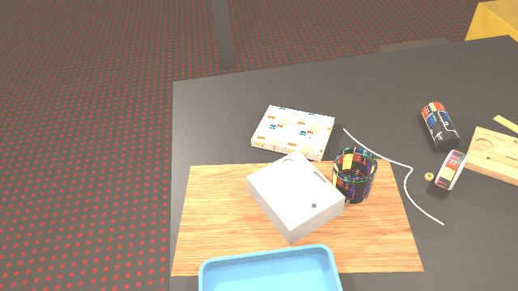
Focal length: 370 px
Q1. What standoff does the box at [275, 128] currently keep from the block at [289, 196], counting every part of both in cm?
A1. 2.9 cm.

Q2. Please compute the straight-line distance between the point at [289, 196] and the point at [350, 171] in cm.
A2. 17.6 cm.

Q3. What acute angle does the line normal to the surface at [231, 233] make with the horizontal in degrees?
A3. 90°.

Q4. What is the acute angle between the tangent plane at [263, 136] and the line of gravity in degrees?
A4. 90°.

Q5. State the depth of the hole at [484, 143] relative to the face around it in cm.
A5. 0.7 cm.

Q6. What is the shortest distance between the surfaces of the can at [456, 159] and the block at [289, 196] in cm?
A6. 20.7 cm.

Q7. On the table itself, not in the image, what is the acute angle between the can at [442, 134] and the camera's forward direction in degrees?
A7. 5°.

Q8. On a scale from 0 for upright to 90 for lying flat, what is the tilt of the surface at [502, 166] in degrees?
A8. 90°.

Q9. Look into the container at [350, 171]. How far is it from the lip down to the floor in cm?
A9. 8.3 cm.

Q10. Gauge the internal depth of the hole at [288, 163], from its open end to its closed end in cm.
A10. 0.4 cm.

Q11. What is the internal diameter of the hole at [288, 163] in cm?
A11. 2.7 cm.

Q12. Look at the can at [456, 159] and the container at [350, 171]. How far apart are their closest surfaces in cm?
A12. 13.0 cm.

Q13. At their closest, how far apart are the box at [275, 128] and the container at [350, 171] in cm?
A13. 5.9 cm.

